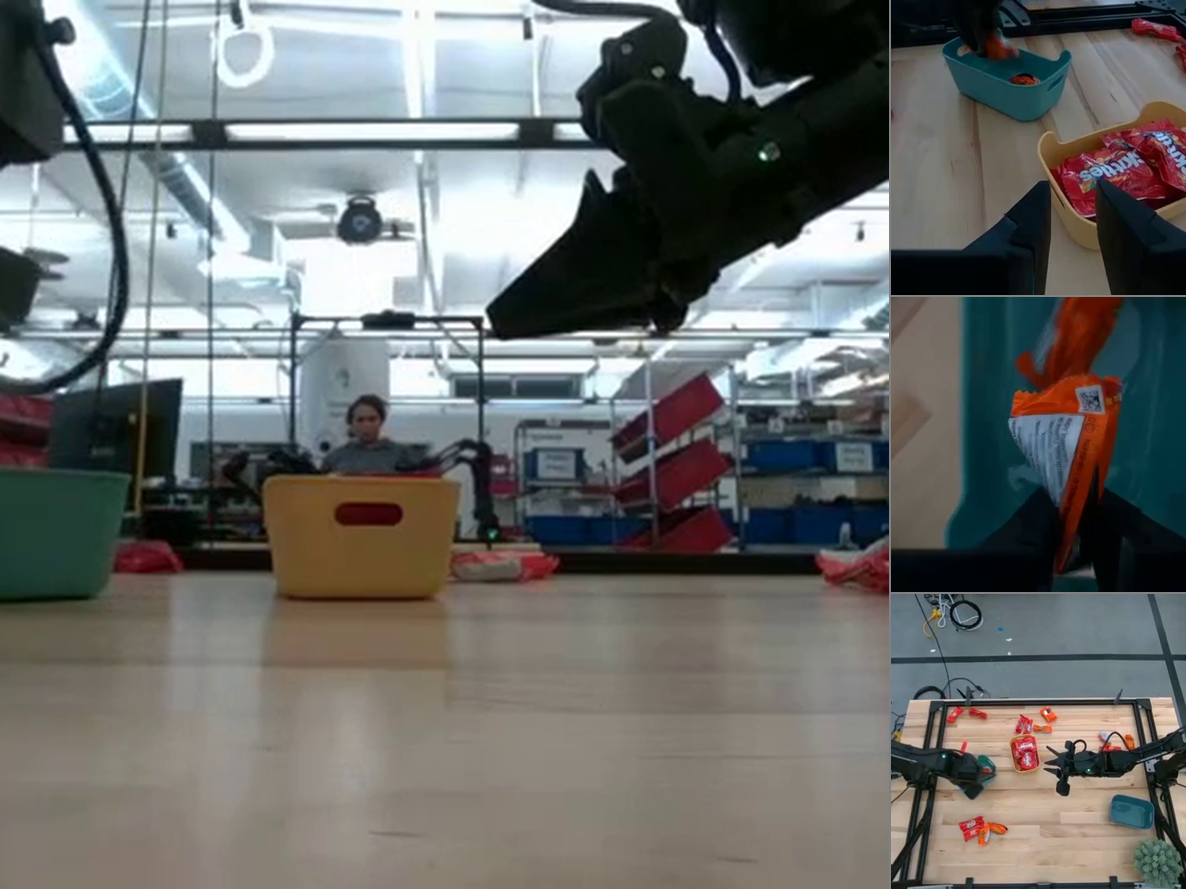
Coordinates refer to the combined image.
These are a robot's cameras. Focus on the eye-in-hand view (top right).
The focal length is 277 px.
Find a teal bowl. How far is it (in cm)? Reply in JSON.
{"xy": [1008, 83], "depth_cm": 30.3}
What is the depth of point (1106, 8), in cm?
56.1
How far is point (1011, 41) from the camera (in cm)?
49.5
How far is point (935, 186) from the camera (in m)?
0.272
